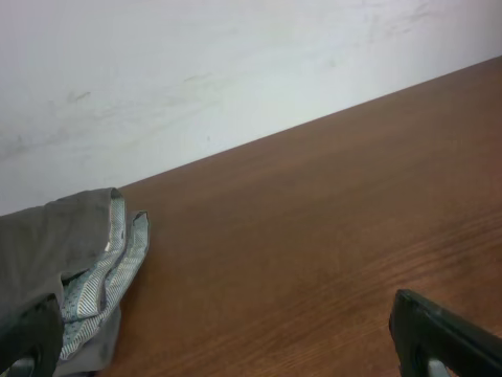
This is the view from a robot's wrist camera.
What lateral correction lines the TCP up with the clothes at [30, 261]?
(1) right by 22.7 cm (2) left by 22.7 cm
2
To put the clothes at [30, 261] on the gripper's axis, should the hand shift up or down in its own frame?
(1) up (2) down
2
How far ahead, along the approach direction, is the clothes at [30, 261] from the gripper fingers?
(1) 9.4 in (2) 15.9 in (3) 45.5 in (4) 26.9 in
1
